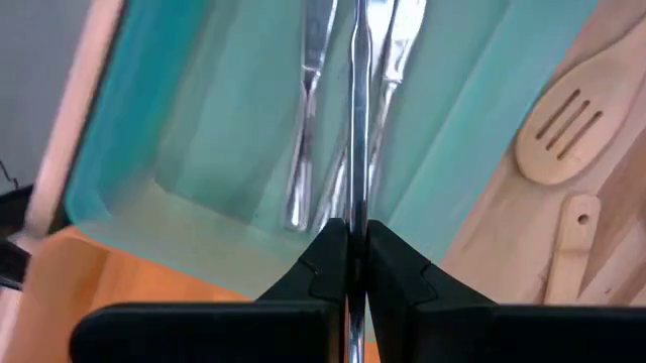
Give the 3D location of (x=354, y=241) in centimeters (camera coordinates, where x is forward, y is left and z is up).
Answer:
(9.5, -0.9, -1.7)

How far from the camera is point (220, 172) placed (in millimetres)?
220

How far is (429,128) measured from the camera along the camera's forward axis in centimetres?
22.3

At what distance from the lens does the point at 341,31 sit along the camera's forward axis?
201 millimetres

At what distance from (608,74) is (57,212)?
0.379 metres

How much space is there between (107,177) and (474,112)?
0.753 ft

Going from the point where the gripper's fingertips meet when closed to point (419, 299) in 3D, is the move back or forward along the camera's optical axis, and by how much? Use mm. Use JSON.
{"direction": "back", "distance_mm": 51}

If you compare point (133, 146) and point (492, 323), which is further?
point (133, 146)

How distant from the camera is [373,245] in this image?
0.084 m

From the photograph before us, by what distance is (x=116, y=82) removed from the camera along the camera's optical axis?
0.496ft

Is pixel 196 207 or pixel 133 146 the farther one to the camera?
pixel 196 207

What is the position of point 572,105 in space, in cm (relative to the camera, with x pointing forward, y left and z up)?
(22.3, -17.1, 5.4)

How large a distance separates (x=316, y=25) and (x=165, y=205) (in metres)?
0.151

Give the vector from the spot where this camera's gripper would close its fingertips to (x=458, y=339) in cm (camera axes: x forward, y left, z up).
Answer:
(-6.7, -0.7, -0.1)

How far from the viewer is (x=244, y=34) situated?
19.9 cm

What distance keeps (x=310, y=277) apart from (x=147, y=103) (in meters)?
0.167

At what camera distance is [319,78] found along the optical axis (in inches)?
8.11

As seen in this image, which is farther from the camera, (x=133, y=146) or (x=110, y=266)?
(x=110, y=266)

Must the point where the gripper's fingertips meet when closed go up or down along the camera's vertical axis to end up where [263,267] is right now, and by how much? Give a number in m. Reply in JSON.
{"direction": "down", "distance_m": 0.034}

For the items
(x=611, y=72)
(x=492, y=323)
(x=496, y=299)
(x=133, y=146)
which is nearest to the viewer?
(x=492, y=323)

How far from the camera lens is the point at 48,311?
187 mm

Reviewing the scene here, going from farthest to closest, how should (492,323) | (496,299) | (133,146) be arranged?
(496,299) > (133,146) > (492,323)

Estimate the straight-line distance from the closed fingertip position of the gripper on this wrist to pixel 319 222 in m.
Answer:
0.122

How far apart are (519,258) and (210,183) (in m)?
0.238

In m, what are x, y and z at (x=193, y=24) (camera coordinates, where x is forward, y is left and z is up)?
(0.188, 0.077, 0.093)

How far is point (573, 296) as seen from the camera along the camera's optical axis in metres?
0.252

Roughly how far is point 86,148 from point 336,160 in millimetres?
139
